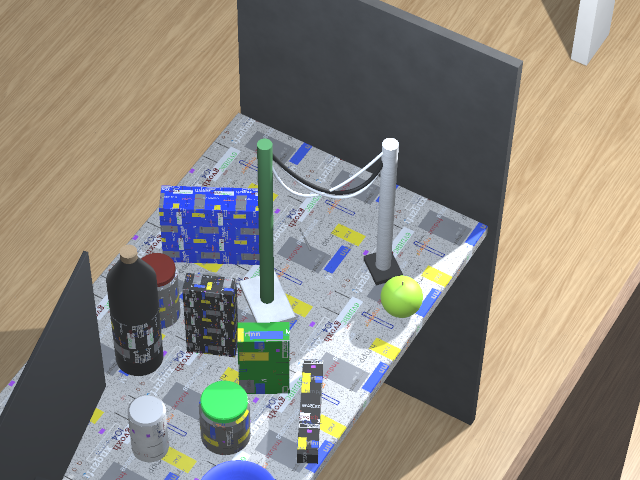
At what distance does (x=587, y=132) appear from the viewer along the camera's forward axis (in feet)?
15.99

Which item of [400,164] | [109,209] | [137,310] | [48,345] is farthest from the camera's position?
[109,209]

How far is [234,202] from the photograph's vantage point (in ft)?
11.67

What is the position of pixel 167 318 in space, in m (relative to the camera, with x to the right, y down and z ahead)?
(-0.281, 0.145, 3.546)

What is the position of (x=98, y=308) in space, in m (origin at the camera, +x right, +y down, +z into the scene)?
(-0.415, 0.128, 3.601)

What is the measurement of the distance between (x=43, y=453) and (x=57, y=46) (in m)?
2.17

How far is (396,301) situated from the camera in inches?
139.51

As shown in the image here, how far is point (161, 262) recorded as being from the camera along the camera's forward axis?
11.449 feet

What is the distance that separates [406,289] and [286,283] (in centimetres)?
24.3

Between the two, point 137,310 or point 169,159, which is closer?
point 137,310

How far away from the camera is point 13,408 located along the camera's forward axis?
9.361ft

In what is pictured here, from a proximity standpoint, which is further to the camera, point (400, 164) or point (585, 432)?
point (400, 164)

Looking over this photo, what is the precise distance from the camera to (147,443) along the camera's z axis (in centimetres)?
333.8

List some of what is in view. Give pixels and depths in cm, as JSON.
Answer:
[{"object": "bottle", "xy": [135, 314], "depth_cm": 335.9}]

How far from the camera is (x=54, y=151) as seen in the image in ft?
15.79

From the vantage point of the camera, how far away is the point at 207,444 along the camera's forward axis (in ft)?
11.12

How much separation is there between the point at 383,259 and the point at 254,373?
1.191 feet

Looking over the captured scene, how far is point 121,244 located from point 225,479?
1366 millimetres
